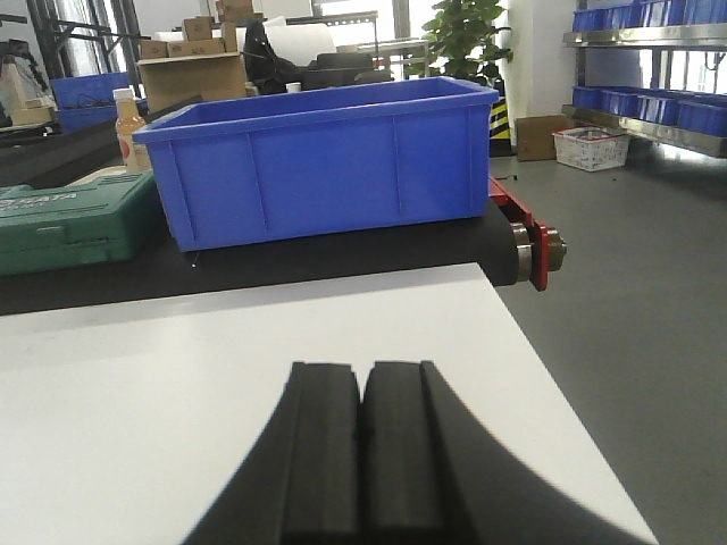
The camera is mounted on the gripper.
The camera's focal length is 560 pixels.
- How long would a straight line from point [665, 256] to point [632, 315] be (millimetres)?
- Around 605 millimetres.
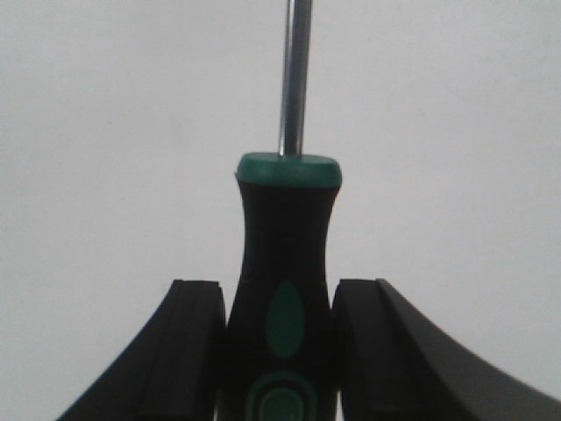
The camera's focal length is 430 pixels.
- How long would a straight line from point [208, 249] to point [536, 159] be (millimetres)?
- Around 209 millimetres.
